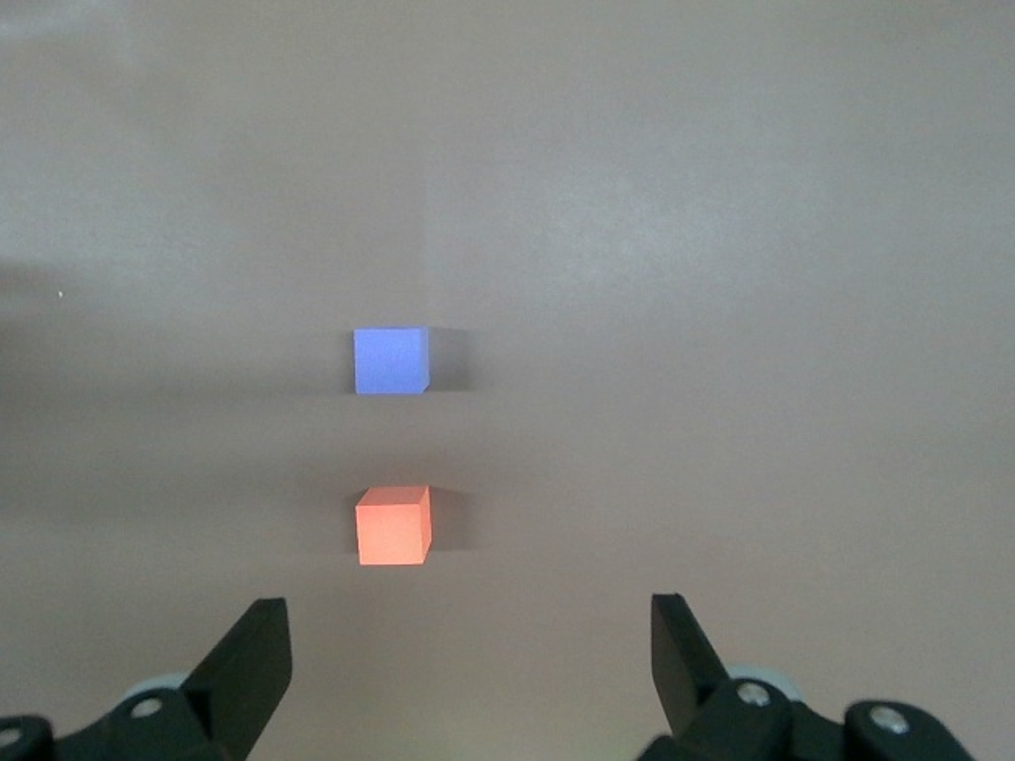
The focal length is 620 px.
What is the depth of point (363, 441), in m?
0.64
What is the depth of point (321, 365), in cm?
62.7
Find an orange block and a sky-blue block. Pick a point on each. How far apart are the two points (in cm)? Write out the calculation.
Orange block: pixel (392, 514), depth ≈ 58.6 cm
Sky-blue block: pixel (392, 355), depth ≈ 56.0 cm
Offset across the image ≈ 15.0 cm
Depth offset = 58.6 - 56.0 = 2.6 cm
Straight-line distance = √(offset across the image² + depth offset²) = √(15.0² + 2.6²) = 15.2 cm
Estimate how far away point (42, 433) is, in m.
0.64
